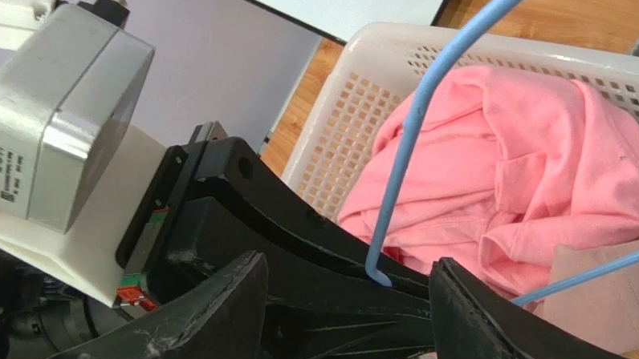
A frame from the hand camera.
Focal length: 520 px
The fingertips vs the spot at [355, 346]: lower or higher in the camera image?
higher
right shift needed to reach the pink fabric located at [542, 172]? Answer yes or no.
yes
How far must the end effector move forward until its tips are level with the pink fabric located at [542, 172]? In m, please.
about 0.169 meters
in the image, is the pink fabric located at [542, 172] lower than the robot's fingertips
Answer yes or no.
no
